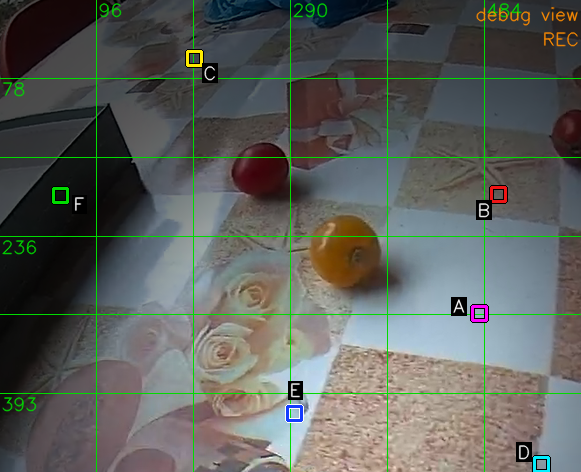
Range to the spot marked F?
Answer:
around 231 millimetres
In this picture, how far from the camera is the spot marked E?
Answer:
around 149 millimetres
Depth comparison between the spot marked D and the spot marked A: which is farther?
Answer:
the spot marked A
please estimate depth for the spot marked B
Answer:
around 200 millimetres
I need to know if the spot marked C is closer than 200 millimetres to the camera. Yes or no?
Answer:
no
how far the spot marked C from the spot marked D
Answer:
around 349 millimetres
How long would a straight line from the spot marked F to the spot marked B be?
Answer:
around 185 millimetres
